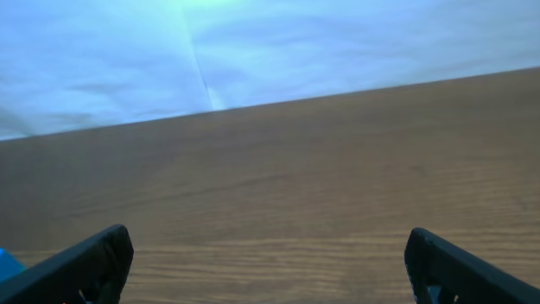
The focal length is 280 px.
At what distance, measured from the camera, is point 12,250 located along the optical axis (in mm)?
409

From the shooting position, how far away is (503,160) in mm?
382

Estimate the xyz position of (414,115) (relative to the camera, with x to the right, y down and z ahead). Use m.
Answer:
(0.260, -0.066, 0.511)

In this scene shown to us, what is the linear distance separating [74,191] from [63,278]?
539 millimetres

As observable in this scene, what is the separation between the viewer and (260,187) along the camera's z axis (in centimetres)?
42.4

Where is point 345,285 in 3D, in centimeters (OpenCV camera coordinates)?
(7.5, 13.3, 27.9)

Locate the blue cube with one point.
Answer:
(1, 262)

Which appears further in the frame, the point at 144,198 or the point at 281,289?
the point at 144,198

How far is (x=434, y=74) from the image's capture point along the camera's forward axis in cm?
59.9

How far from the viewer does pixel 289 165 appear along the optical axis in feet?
1.500

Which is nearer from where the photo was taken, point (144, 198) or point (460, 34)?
point (144, 198)

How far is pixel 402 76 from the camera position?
60.6 centimetres

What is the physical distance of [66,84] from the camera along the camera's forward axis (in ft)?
2.211

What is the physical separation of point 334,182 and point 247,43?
35.6cm

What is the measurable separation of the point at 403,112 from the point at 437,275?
50.0cm

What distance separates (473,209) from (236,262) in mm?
281

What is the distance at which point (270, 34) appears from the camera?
576 mm

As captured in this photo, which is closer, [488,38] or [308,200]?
[308,200]
